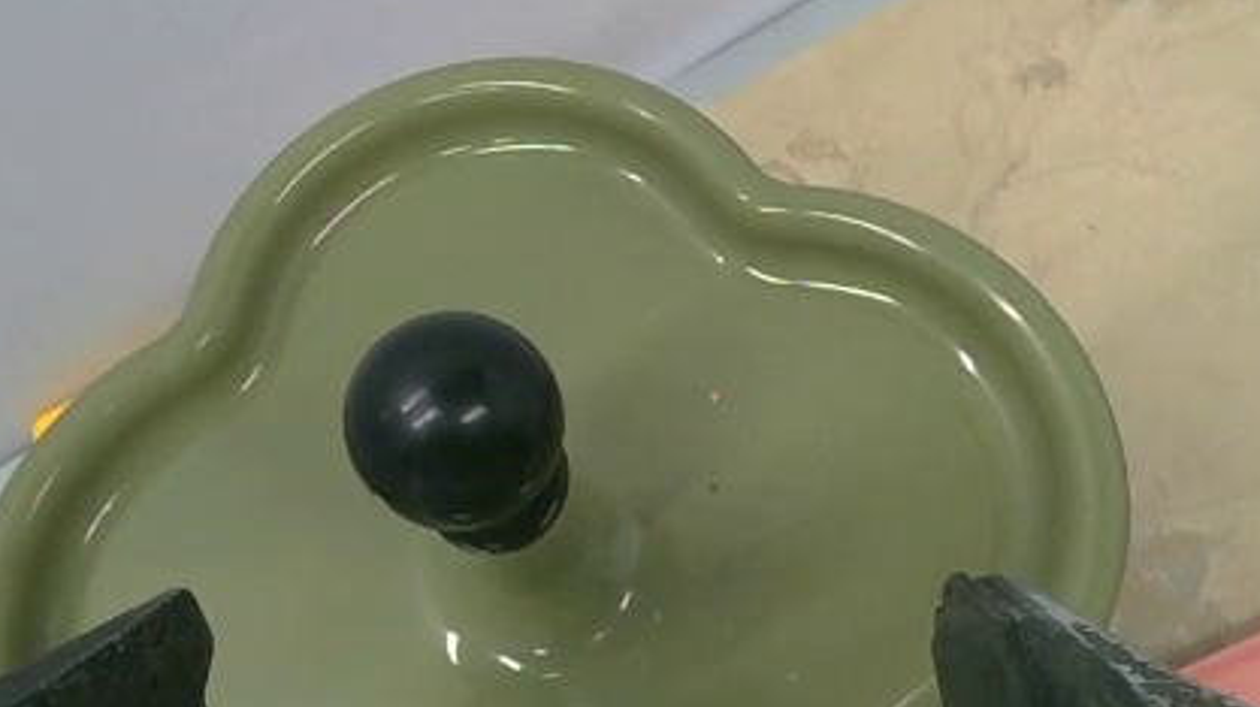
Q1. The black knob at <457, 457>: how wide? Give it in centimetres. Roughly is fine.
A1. 3 centimetres.

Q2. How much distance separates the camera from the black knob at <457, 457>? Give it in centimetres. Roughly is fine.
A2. 17 centimetres.

